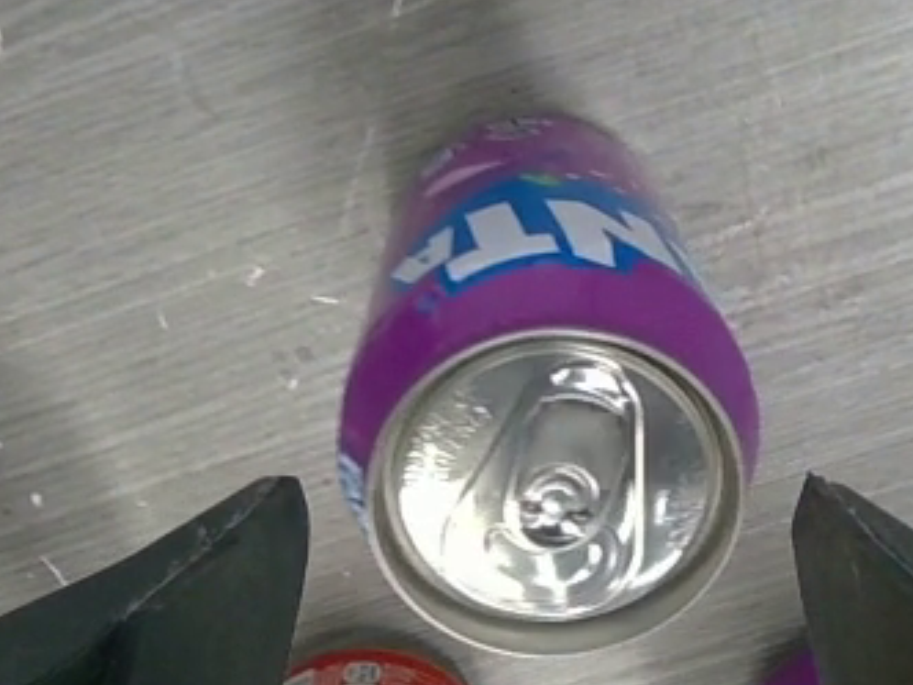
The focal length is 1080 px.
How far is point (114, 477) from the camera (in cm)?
27.5
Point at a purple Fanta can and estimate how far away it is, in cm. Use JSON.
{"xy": [551, 425], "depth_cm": 14.9}
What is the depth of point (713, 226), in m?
0.257
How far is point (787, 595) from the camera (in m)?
0.302
